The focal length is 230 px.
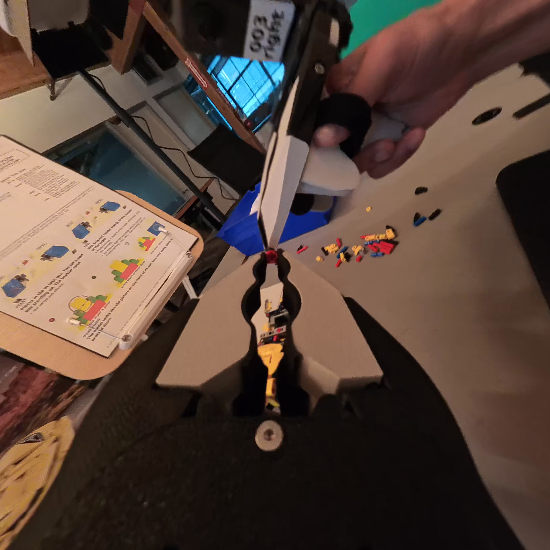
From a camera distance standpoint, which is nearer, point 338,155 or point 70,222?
point 338,155

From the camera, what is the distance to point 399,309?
0.818 feet

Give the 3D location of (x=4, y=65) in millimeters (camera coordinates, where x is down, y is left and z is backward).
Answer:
(-2596, 3357, -2863)

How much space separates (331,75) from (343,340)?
6.65 inches

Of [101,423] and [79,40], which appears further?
[79,40]

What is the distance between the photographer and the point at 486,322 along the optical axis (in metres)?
0.191

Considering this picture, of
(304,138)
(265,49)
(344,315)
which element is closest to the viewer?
(344,315)

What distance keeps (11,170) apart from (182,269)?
1.221 feet

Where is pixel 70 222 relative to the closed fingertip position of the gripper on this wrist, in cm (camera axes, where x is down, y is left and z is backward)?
(-8.4, 38.4, -28.0)

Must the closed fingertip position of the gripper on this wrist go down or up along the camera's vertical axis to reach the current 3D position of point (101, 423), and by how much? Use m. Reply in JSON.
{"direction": "down", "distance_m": 0.050}

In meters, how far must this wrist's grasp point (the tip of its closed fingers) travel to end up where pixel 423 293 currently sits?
0.184

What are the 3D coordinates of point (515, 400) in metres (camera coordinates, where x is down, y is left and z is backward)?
(0.084, -0.160, -0.154)

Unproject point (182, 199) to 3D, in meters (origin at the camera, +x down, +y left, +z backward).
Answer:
(-1.474, 1.792, -4.490)

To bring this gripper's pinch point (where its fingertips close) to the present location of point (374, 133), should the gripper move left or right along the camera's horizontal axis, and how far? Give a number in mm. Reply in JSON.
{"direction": "right", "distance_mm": 75}

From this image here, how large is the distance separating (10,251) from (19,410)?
24.7 cm

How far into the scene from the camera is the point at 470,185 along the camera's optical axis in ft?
0.965

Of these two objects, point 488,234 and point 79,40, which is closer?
point 488,234

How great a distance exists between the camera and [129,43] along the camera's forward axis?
3546mm

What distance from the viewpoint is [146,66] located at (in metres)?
4.353

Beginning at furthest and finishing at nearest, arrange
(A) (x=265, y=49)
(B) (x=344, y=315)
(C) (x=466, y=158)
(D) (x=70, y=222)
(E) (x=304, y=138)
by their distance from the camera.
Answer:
(D) (x=70, y=222) > (C) (x=466, y=158) > (A) (x=265, y=49) > (E) (x=304, y=138) > (B) (x=344, y=315)

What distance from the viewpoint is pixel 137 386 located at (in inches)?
2.47

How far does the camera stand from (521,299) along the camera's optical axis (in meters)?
0.185

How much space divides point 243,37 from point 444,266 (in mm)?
272

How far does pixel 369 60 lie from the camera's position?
13.8 cm

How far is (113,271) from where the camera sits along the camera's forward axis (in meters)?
0.426

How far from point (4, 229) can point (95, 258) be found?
0.461 ft

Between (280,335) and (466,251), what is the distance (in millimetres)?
231
